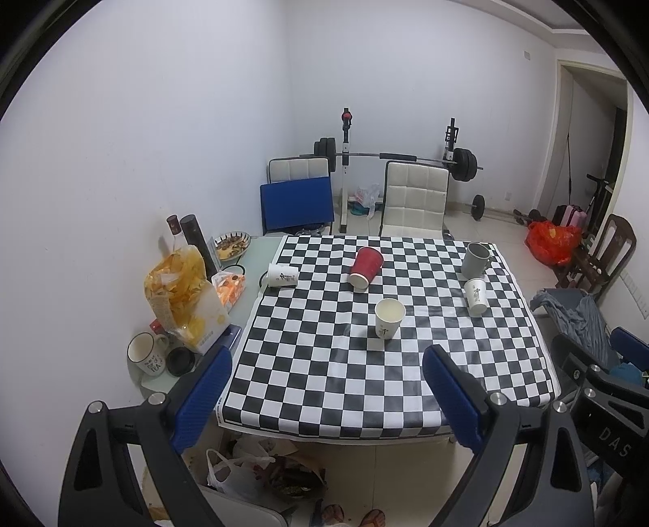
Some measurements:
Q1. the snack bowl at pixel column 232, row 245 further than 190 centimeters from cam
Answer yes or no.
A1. no

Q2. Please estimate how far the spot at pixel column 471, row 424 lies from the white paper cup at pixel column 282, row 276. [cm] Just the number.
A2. 68

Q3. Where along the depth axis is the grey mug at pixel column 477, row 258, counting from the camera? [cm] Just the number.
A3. 69

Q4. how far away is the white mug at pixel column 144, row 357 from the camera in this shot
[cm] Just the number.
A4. 50

